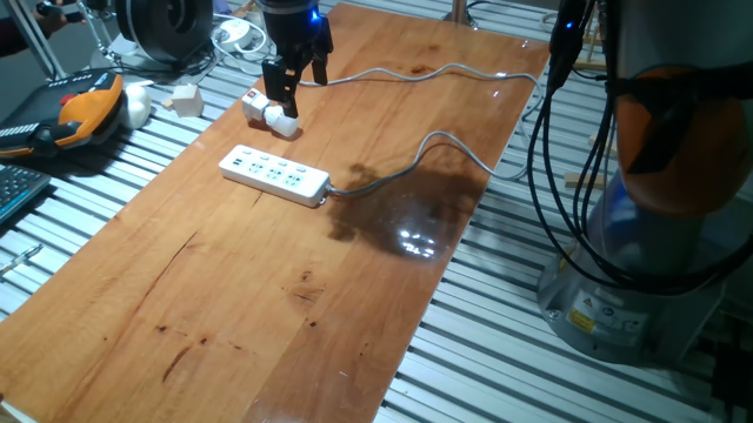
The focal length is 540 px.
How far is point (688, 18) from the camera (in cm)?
45.2
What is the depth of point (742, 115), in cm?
47.0
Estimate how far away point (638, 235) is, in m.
0.662
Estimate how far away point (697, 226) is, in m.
0.524
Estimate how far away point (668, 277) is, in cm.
65.9
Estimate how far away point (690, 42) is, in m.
0.458
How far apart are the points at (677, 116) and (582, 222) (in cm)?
25.5
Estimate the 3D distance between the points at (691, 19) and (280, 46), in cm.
49.1
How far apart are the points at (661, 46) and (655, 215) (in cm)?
16.1
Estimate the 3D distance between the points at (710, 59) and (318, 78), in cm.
55.9
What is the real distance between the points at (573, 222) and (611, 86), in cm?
26.0
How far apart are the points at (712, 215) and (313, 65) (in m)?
0.584
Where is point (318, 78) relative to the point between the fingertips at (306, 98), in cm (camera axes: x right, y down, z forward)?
1.6, -3.6, 1.8
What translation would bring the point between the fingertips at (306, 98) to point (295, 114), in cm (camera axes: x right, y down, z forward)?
-1.1, 3.2, -3.5
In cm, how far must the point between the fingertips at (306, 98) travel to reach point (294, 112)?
5.1
